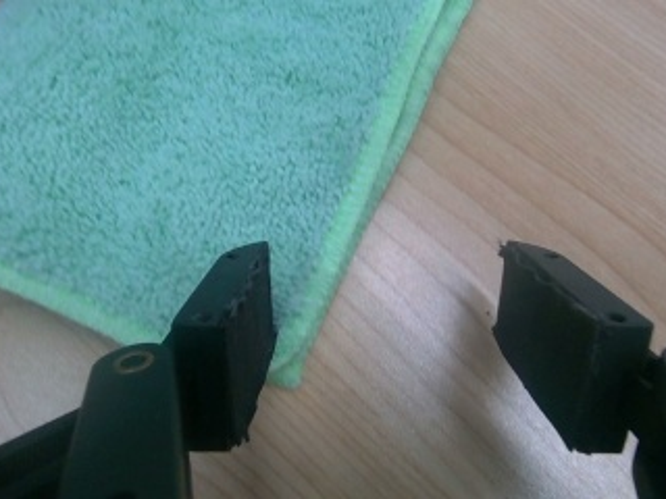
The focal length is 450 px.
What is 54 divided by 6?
Nine

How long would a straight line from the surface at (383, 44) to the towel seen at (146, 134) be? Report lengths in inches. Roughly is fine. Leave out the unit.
3

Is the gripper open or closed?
The gripper is open.

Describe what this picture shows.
A folded green towel lies on a light wood-grain surface, with the two black fingers of a gripper reaching in from the bottom corners.

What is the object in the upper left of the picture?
It is a green, fluffy cloth or towel.

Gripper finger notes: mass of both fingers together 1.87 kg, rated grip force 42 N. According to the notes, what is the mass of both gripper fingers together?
The two fingers together have a mass of 1.87 kg.

